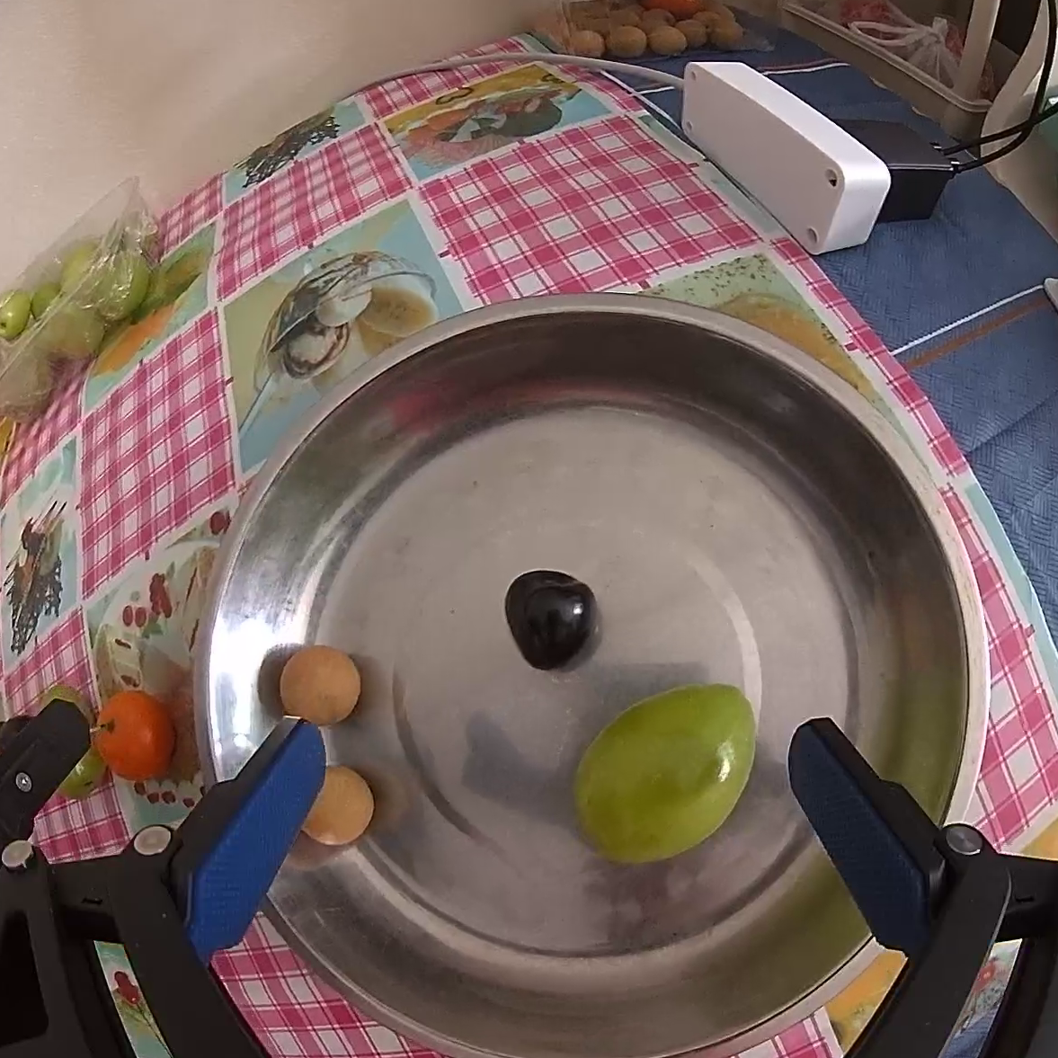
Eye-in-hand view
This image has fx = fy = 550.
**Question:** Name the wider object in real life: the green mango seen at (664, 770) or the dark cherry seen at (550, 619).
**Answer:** green mango

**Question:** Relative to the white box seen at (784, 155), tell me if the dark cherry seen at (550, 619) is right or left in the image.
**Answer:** left

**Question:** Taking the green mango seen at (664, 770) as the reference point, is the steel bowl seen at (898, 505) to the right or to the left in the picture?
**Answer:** right

